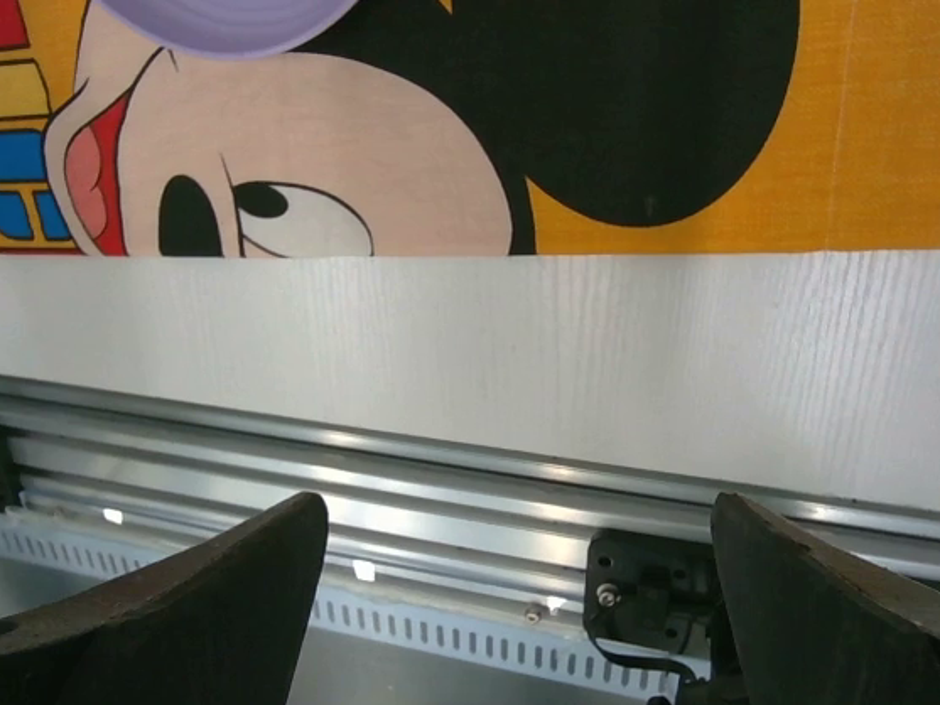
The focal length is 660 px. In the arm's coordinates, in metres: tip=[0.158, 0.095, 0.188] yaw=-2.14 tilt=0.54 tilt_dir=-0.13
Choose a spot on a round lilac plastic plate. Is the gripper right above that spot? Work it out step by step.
Round lilac plastic plate: at (223, 29)
Going straight down, the gripper lands at: (616, 311)
Error right in the picture ≈ -0.179 m
Error up in the picture ≈ 0.120 m
Picture right, in the arm's axes = (cos(yaw), sin(yaw)) = (cos(-2.14), sin(-2.14)) = (-0.539, -0.842)
Picture up, in the arm's axes = (-sin(yaw), cos(yaw)) = (0.842, -0.539)
Move = error right · picture right + error up · picture up = -0.179 · (-0.539, -0.842) + 0.120 · (0.842, -0.539) = (0.198, 0.086) m
New position = tip + move = (0.158, 0.095) + (0.198, 0.086) = (0.356, 0.181) m
Length of the move = √(0.198² + 0.086²) = 0.216 m
Lined up (within 0.02 m)? 0.216 ≥ 0.02, so no
